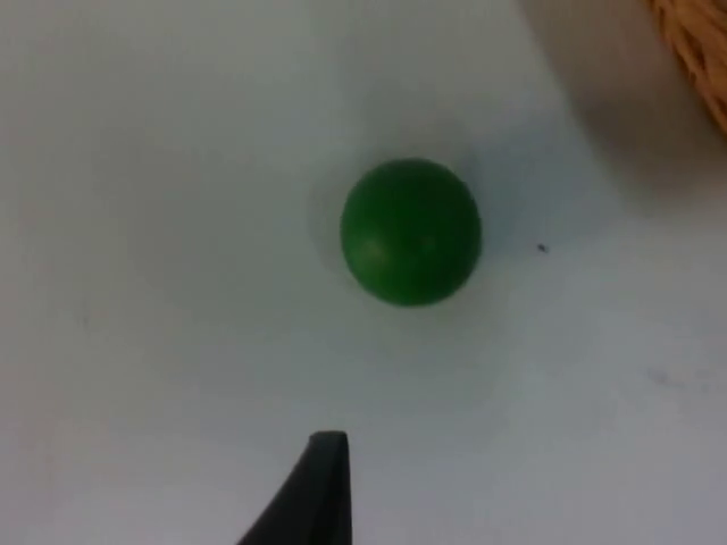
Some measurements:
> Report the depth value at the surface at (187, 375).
Approximately 0.230 meters.
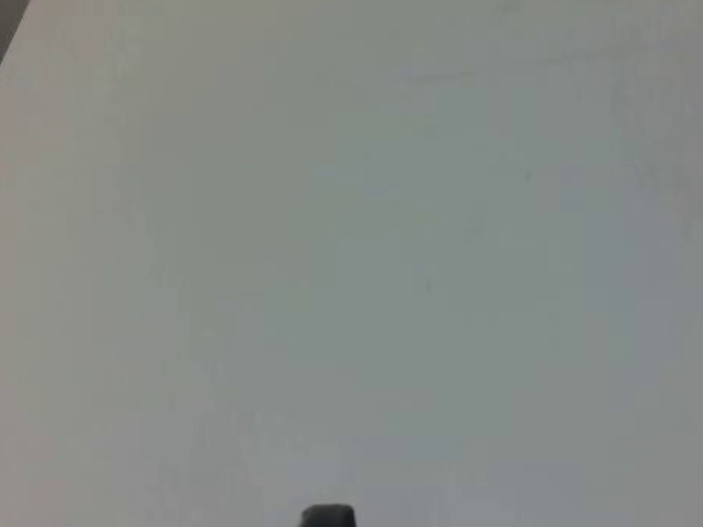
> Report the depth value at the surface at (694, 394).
Approximately 0.460 meters.
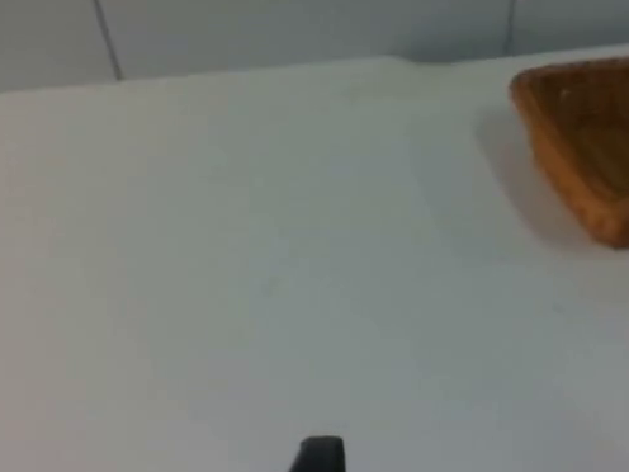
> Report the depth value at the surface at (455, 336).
Approximately 0.532 meters.
